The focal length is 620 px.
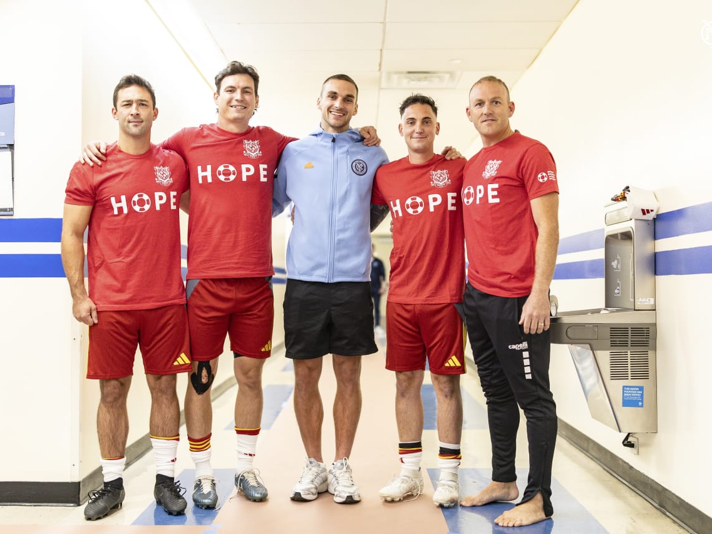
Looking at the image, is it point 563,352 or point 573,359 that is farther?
point 563,352

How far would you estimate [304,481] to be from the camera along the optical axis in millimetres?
2793

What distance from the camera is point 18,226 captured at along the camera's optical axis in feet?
9.29

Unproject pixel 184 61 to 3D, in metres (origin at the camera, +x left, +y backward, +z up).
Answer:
(1.32, -4.77, 1.58)

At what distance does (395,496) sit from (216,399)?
125 inches

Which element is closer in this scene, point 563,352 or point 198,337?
point 198,337

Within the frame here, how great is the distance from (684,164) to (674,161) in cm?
9

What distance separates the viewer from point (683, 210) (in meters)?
2.55

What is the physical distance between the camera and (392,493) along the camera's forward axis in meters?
2.74

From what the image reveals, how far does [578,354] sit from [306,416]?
4.29ft

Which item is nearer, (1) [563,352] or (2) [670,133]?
(2) [670,133]

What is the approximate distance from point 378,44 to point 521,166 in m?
2.51

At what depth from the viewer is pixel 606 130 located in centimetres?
342

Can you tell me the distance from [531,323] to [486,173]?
2.11ft

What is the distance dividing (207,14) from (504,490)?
342 cm

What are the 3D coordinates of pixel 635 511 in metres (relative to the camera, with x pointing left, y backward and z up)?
(-1.22, -2.74, -1.07)

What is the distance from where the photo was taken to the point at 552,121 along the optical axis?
4454mm

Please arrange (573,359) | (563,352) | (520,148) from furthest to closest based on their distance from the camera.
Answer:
(563,352) > (573,359) > (520,148)

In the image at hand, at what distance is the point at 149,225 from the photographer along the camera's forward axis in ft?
8.54

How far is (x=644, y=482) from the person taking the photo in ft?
9.55

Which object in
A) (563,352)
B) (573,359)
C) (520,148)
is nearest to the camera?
(520,148)

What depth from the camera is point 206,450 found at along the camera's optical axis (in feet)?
9.12

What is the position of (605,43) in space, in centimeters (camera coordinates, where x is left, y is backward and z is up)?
(-136, -342, 122)
